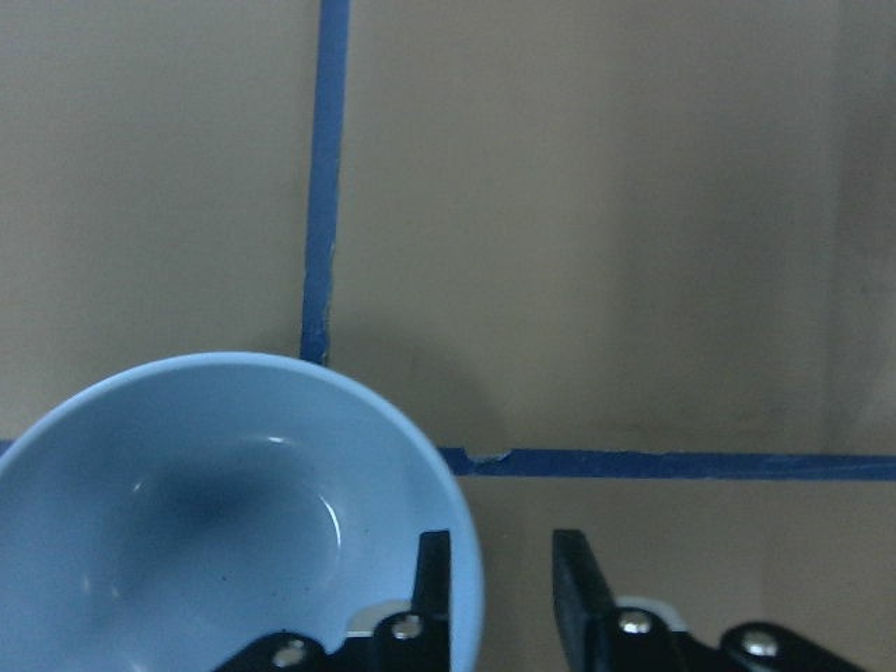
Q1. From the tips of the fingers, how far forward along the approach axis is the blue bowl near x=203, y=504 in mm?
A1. 67 mm

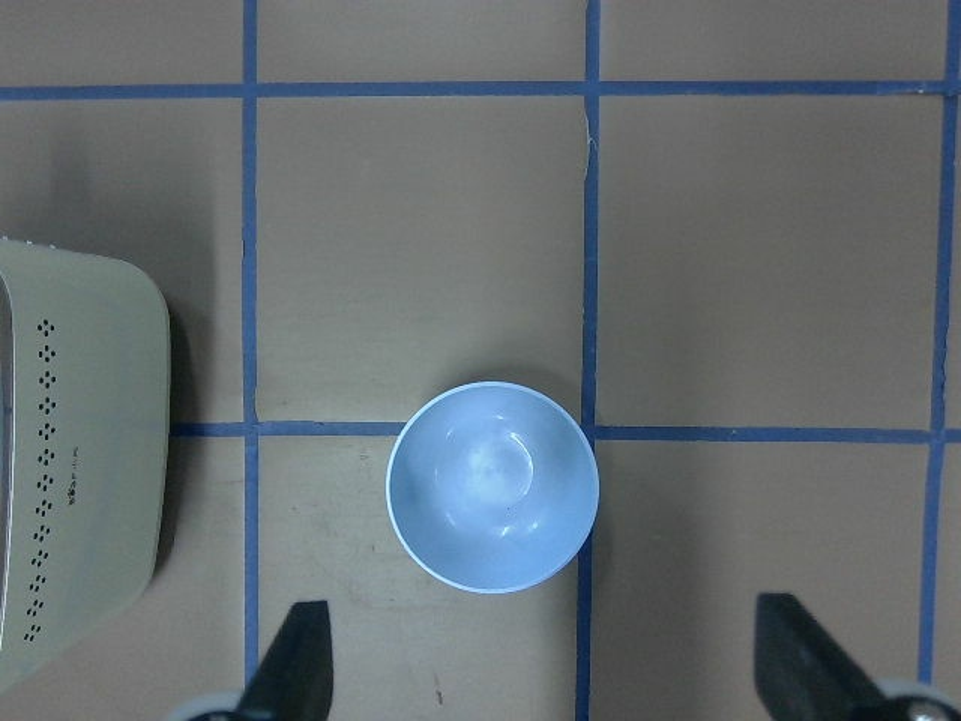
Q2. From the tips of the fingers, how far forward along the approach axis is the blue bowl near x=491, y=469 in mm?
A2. 328 mm

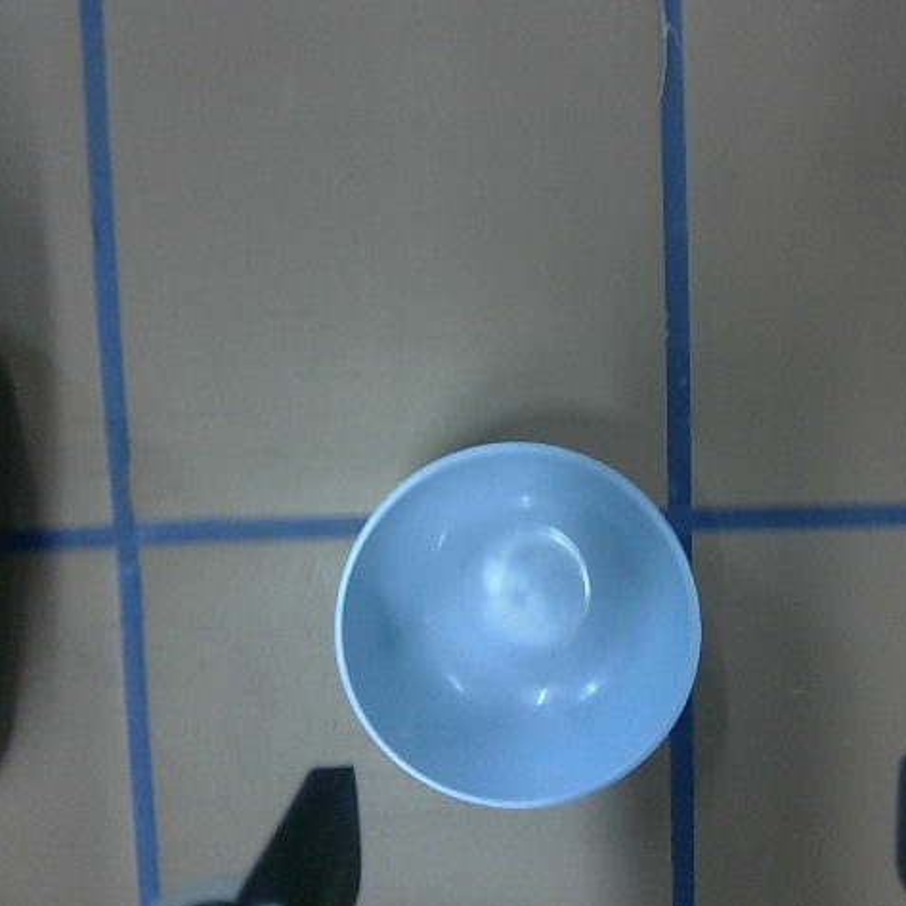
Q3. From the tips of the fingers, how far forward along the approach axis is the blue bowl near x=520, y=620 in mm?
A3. 172 mm

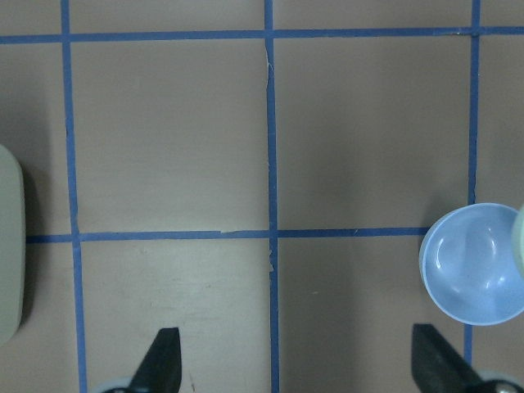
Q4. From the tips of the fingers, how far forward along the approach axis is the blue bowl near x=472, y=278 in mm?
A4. 289 mm

